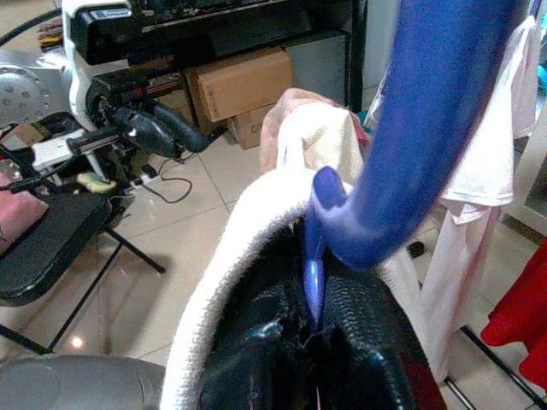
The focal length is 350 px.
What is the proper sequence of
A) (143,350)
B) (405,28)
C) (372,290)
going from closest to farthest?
(405,28) < (372,290) < (143,350)

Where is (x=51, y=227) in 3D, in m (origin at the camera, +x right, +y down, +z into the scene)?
(-0.583, 0.077, 0.915)

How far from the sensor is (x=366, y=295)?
65 millimetres

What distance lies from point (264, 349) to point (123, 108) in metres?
0.264

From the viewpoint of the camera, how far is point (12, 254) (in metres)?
0.862

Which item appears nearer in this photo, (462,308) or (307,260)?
(307,260)

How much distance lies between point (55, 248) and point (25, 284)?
105 millimetres

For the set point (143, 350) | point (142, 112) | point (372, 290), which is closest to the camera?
point (372, 290)

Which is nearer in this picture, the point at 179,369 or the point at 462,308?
the point at 179,369

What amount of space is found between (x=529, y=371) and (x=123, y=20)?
0.826 meters

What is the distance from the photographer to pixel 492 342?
668mm

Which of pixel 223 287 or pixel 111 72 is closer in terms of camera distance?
pixel 223 287

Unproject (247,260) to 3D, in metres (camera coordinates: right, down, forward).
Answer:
(-0.005, 0.013, 0.071)

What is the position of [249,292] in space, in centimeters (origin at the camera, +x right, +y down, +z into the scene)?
(-0.5, 1.8, 6.8)

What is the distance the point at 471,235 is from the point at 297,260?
0.556 metres

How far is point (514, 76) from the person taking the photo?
0.429m

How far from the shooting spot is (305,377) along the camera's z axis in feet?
0.198

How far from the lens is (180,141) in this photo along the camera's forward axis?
0.260m

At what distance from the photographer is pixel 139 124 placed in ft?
0.847

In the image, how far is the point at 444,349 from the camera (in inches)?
28.11

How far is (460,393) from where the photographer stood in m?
0.811

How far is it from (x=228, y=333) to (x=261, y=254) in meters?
0.017
